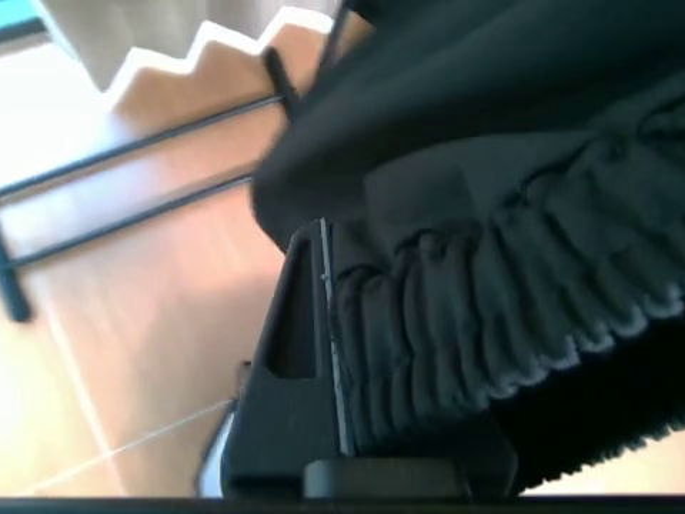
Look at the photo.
<question>What's the z-distance of the surface at (106,167) from the camera in meters?</question>
<answer>1.032m</answer>
<question>How far does the surface at (59,284) lie from the point of view of this shot in meters?</question>
<answer>0.988m</answer>
<question>How far back from the lens is the surface at (197,323) in meters?</question>
<answer>1.061m</answer>
<question>For this image, determine the depth of the surface at (157,414). Give it in meters.</question>
<answer>1.010m</answer>
<question>what depth is the surface at (187,23) at
Give it in meters.</question>
<answer>0.966m</answer>
